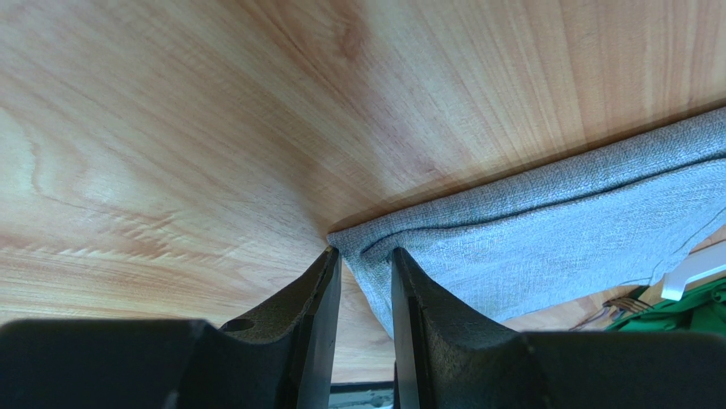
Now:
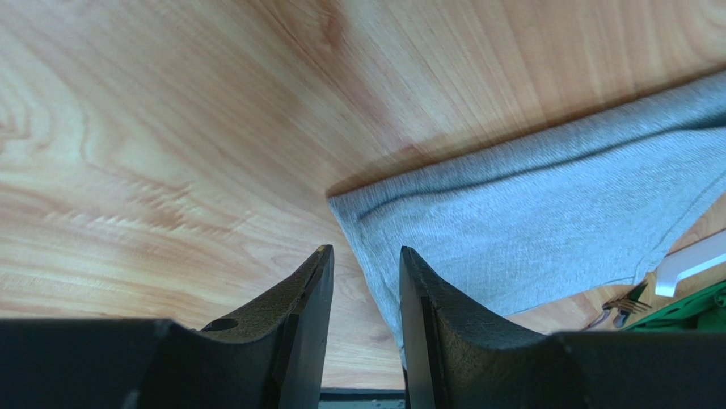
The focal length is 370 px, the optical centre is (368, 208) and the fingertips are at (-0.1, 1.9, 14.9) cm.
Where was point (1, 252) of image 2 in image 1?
out of view
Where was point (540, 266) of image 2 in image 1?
[554, 281]
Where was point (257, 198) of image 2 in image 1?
[253, 224]
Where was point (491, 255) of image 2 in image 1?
[503, 271]
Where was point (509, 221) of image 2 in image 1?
[524, 243]
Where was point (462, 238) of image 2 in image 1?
[473, 265]
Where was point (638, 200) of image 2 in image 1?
[664, 218]
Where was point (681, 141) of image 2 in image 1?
[721, 168]
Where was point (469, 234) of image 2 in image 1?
[480, 261]
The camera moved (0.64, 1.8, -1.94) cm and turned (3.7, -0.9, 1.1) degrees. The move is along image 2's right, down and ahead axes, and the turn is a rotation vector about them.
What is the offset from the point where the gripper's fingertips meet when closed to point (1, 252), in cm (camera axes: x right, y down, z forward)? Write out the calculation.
In image 1: out of view, so can't triangulate
Estimated depth ≈ 13.0 cm
Right of the camera = (x − centre x) × depth / focal length = (1 − 368) × 13.0 / 370 = -12.9 cm
Down from the camera = (y − centre y) × depth / focal length = (252 − 208) × 13.0 / 370 = 1.5 cm
From the fingertips = (right, down, depth) − fingertips = (-12.9, 1.5, 13.0) − (-0.1, 1.9, 14.9) = (-12.8, -0.4, -1.9) cm
Between the fingers? no
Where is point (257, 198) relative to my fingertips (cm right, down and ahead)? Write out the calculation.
In image 1: (253, 224)
Lens distortion: small
Corrected for the turn = (253, 224) rotated by (-3.7, 0.9, -1.1) degrees = (259, 250)
Shift in y = 250 − 198 = 52 px
Pixels from centre = 250 − 208 = 42 px
Depth = (focal length × move down − pixels from centre × move ahead) / shift = (370 × 1.8 − 42 × (-1.94)) / 52 = (666 − (-81.48)) / 52 = 747.48 / 52 = 14.4 cm
Right of the camera = (x − centre x) × depth / focal length = (257 − 368) × 14.4 / 370 = -4.3 cm
Down from the camera = (y − centre y) × depth / focal length = (198 − 208) × 14.4 / 370 = -0.4 cm
From the fingertips = (right, down, depth) − fingertips = (-4.3, -0.4, 14.4) − (-0.1, 1.9, 14.9) = (-4.2, -2.3, -0.5) cm
Between the fingers? no
